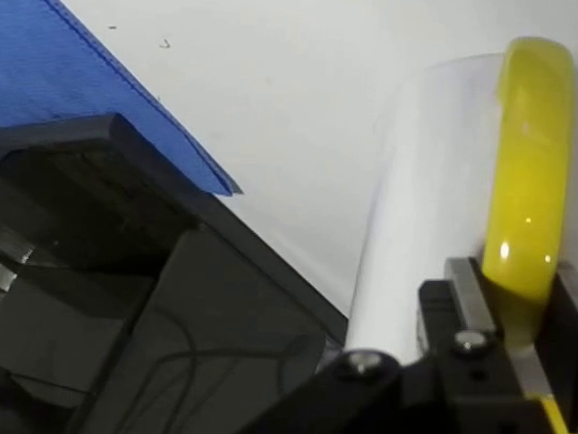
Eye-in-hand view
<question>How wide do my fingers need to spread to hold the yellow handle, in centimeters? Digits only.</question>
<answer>1.5</answer>
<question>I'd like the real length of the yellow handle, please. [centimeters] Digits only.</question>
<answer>7.2</answer>
